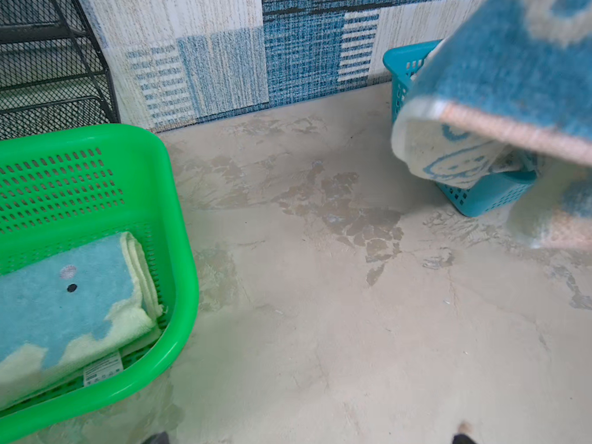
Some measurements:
- To put the green basket @ (8, 201) at the image centre by turning the camera, should the camera turn right or left?
= left
- Would it be wrong to say the part of the blue basket @ (498, 188) is in the left half of the picture?
= yes
